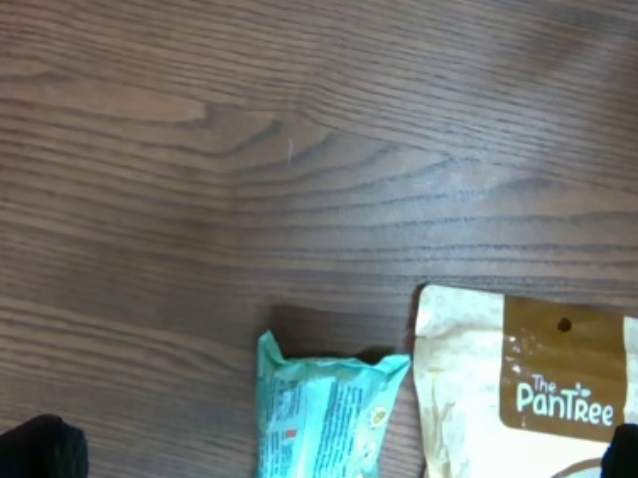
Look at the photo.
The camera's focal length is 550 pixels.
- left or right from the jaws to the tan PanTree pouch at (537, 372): right
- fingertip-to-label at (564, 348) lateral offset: 11.6 centimeters right
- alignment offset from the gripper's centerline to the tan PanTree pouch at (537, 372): 9.9 centimeters right, then 10.1 centimeters down
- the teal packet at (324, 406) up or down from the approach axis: down
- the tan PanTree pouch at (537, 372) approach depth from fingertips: 14.9 centimeters
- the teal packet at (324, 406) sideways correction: 0.7 centimeters left
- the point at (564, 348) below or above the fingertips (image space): above
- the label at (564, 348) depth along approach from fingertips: 16.0 centimeters
